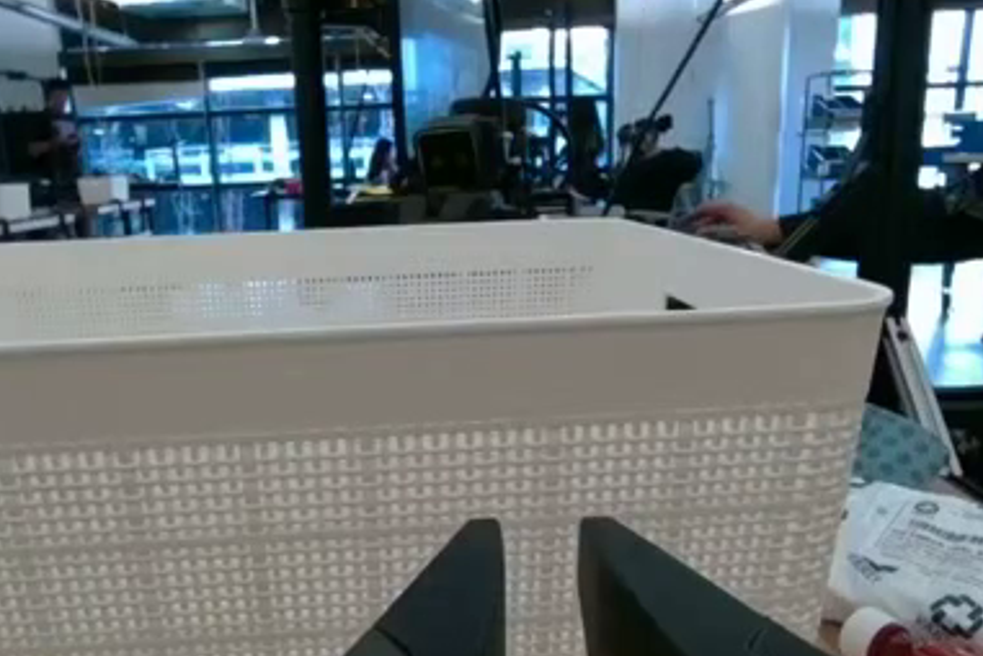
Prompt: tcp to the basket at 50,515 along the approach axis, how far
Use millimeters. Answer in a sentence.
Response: The approach depth from the fingertips to the basket at 50,515 is about 72 millimeters.

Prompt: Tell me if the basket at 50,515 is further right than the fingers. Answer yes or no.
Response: no

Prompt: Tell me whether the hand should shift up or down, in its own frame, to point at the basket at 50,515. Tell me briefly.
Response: Move down.

